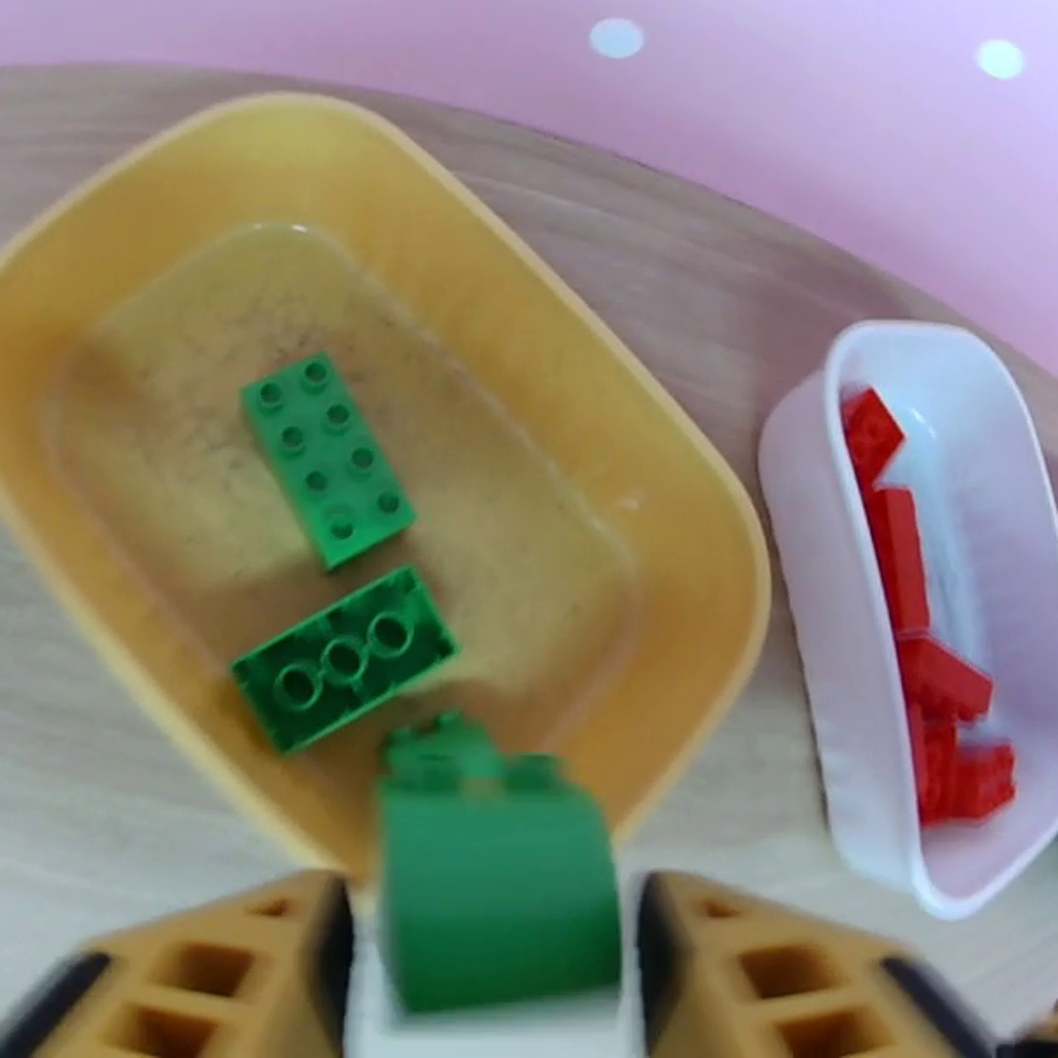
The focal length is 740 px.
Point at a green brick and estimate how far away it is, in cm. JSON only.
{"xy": [341, 486], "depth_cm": 22.2}
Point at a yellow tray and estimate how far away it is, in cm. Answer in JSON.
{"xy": [587, 549], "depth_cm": 26.2}
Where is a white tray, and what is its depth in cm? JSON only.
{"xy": [970, 460], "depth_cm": 31.7}
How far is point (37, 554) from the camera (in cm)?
15.2
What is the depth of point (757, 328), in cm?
31.5
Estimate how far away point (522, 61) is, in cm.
26.3
